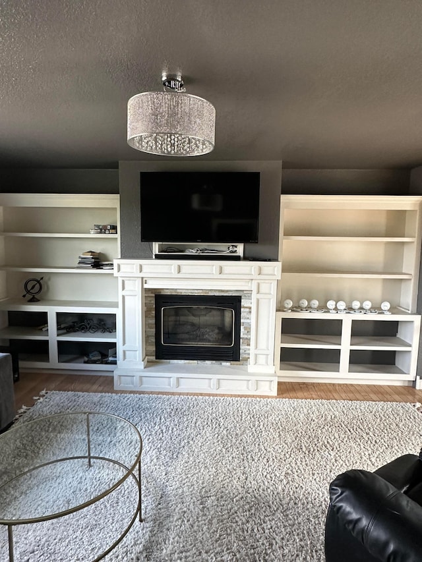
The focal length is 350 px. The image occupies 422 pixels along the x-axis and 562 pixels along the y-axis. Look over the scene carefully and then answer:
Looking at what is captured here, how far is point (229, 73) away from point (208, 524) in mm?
2423

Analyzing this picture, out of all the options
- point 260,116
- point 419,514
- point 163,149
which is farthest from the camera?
point 260,116

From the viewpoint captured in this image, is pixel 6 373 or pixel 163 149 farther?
pixel 6 373

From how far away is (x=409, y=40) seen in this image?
54.7 inches

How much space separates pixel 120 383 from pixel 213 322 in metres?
1.20

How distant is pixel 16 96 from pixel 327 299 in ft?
12.1

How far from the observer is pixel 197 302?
393 cm

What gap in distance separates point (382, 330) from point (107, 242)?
11.8 ft

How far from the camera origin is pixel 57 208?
4398 mm

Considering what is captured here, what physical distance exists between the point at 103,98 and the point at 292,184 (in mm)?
2641

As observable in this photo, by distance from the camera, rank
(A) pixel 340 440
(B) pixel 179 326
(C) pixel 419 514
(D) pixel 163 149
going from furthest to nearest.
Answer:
1. (B) pixel 179 326
2. (A) pixel 340 440
3. (D) pixel 163 149
4. (C) pixel 419 514

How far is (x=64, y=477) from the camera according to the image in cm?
221

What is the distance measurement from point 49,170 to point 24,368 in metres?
2.44

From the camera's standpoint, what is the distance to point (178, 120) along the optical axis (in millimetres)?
1597

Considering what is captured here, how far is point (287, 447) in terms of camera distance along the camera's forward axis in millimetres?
2744

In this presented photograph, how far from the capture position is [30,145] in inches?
125

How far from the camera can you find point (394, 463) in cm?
167

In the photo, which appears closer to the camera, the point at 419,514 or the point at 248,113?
the point at 419,514

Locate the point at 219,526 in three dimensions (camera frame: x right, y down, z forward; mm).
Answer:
(47, 1393, 1988)

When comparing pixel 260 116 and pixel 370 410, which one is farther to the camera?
pixel 370 410

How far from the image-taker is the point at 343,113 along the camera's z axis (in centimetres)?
224

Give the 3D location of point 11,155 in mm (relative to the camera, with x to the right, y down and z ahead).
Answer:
(-2051, -1288, 3602)

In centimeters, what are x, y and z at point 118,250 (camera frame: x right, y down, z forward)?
(-110, -36, 418)
